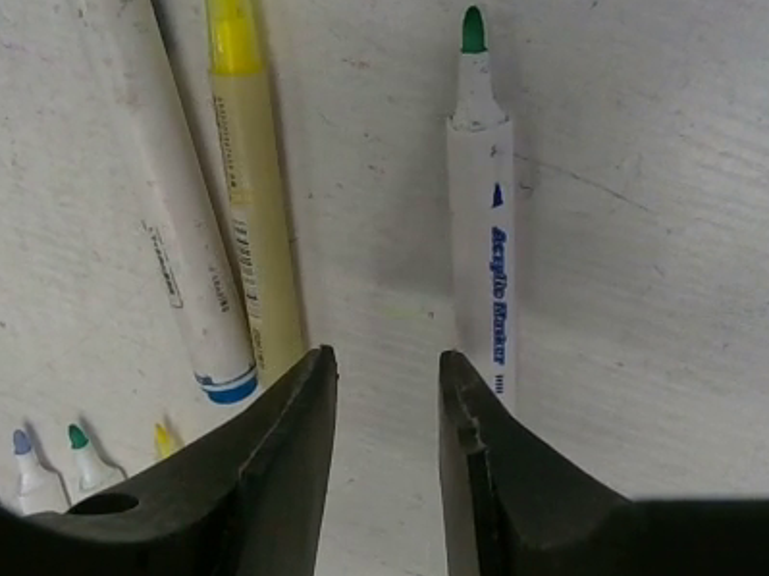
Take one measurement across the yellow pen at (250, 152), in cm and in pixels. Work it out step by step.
Physical span ≈ 1.1 cm
Opposite edges: (223, 156), (278, 149)
Span in the image = √((278 − 223)² + (156 − 149)²) = 55 px
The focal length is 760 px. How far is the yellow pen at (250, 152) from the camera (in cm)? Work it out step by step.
Distance = focal length × physical span ÷ span in the image = 760 × 1.1 ÷ 55 = 15.2 cm
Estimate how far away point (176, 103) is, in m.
0.151
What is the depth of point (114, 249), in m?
0.184
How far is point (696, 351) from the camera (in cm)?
16.0
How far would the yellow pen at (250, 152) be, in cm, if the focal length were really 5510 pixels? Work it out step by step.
Distance = focal length × physical span ÷ span in the image = 5510 × 1.1 ÷ 55 = 110.2 cm
